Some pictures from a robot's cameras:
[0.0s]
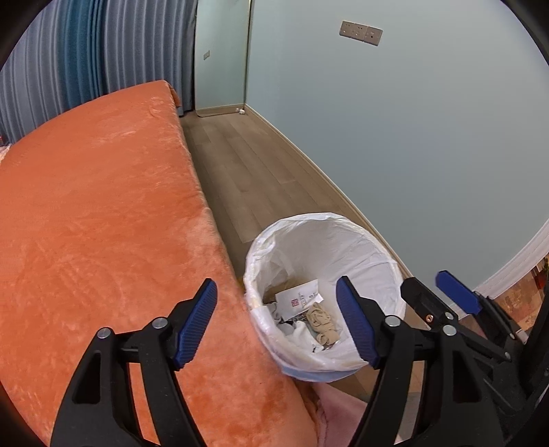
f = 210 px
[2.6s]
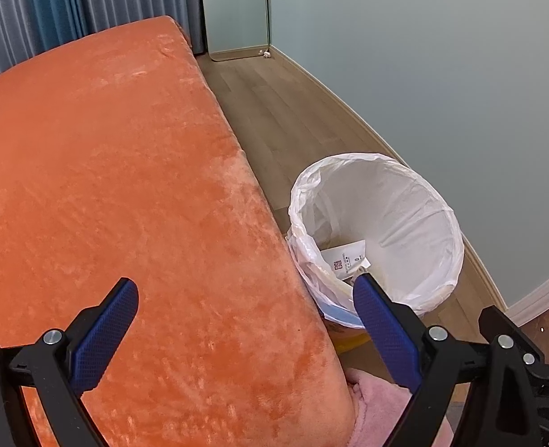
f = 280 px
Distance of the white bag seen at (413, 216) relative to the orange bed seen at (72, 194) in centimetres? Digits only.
56.5
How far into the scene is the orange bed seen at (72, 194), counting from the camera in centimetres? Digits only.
35.9
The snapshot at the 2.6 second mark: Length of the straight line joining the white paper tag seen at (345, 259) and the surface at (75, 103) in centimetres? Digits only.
73.9
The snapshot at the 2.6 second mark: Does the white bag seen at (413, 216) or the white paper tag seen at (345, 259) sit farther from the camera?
white paper tag
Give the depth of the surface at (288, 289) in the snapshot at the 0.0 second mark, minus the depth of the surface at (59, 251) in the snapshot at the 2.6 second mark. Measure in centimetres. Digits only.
15.1
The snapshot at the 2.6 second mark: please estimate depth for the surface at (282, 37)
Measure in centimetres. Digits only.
164.6
